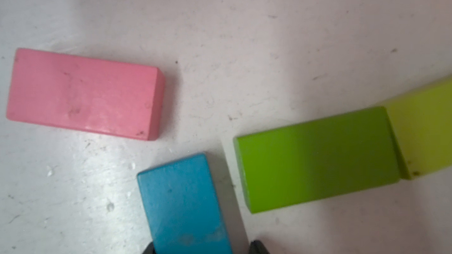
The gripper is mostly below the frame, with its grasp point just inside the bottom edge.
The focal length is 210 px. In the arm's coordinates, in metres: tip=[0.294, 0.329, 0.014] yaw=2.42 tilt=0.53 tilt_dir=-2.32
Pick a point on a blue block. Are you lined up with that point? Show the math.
Blue block: pixel (190, 221)
Spot straight below the gripper: (209, 253)
Offset right in the picture ≈ -0.008 m
Offset up in the picture ≈ 0.017 m
Picture right, in the arm's axes = (cos(yaw), sin(yaw)) = (cos(2.42), sin(2.42)) = (-0.751, 0.661)
Picture up, in the arm's axes = (-sin(yaw), cos(yaw)) = (-0.661, -0.751)
Move = offset right × picture right + offset up × picture up = -0.008 × (-0.751, 0.661) + 0.017 × (-0.661, -0.751) = (-0.005, -0.018) m
Goal = tip + move = (0.294, 0.329) + (-0.005, -0.018) = (0.289, 0.311) m
Length of the move = √((-0.005)² + (-0.018)²) = 0.019 m
Lined up (within 0.02 m)? 0.019 < 0.02, so yes
